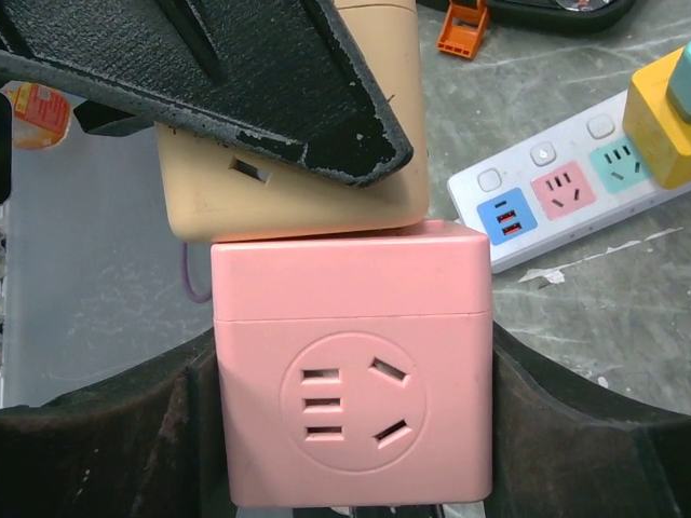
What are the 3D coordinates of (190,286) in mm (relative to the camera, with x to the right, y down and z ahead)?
(-157, 28, 492)

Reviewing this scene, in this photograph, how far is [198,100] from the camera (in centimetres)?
8.5

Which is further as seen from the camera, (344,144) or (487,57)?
(487,57)

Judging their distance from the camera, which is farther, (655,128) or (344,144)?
(655,128)

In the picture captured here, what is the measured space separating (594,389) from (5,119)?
205 mm

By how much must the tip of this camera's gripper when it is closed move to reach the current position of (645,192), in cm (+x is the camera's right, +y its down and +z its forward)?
(19.0, -6.1, 14.1)

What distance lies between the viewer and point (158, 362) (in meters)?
0.100

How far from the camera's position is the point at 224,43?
0.083 metres

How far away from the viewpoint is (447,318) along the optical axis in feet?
0.314

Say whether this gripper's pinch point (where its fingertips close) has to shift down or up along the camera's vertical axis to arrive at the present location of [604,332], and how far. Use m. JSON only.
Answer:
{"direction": "down", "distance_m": 0.033}

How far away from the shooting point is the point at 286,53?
8.2 cm

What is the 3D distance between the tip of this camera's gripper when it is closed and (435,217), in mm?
253

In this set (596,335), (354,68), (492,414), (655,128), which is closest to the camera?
(354,68)

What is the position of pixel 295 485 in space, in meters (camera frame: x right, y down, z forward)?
(-0.011, 0.049, 0.102)

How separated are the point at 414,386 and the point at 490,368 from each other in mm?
18

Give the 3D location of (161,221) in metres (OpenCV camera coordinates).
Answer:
(-0.202, -0.041, 0.534)

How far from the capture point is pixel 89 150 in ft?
2.059

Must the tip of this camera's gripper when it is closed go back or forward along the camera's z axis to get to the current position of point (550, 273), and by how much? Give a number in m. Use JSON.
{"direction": "forward", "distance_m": 0.186}

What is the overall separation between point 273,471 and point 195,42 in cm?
8.6

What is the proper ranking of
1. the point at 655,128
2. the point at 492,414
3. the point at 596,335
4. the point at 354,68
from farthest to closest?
1. the point at 596,335
2. the point at 655,128
3. the point at 492,414
4. the point at 354,68

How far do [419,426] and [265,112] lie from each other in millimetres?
70

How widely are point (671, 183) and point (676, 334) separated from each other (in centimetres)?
9.8

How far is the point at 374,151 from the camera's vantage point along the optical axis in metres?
0.084

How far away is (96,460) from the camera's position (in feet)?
0.208

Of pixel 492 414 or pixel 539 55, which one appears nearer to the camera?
pixel 492 414

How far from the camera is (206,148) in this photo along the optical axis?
0.095m

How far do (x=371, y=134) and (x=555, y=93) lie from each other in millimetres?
342
